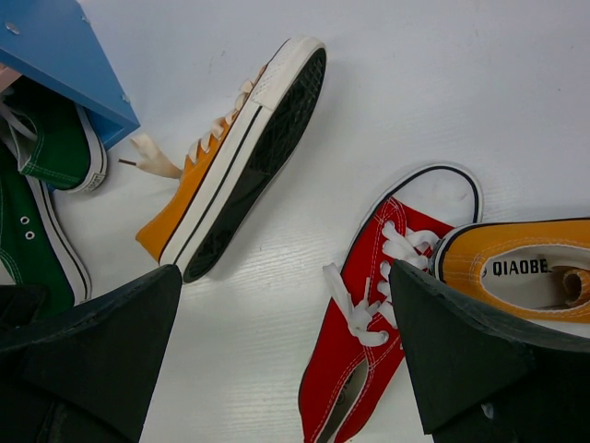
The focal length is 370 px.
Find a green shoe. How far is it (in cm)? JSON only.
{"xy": [38, 256], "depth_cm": 37.6}
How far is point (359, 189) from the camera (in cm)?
34.0
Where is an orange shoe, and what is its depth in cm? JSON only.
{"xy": [232, 163], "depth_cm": 28.9}
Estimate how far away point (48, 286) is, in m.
0.37
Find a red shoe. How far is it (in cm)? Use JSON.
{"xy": [357, 355], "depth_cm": 27.0}
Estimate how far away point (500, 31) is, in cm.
32.4
